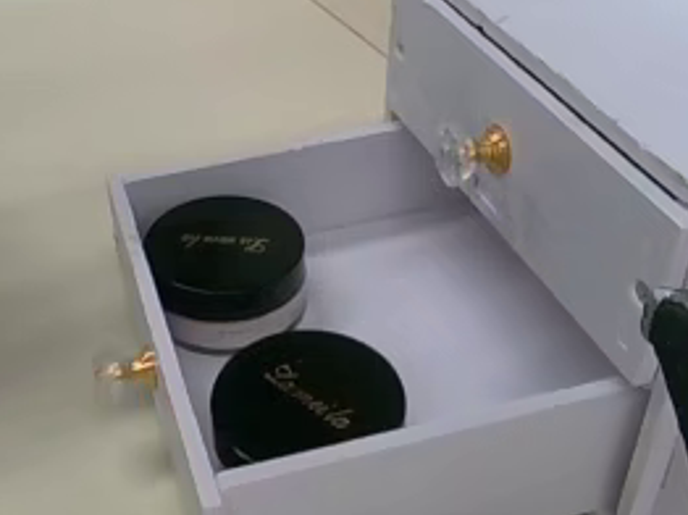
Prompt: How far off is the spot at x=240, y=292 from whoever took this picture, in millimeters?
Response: 307

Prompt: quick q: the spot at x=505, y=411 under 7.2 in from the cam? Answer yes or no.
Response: No.

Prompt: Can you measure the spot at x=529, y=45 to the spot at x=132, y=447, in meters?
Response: 0.163

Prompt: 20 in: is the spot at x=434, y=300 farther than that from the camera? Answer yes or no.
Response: No.

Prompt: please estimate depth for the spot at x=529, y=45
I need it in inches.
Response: 10.8

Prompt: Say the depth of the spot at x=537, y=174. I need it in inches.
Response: 10.7

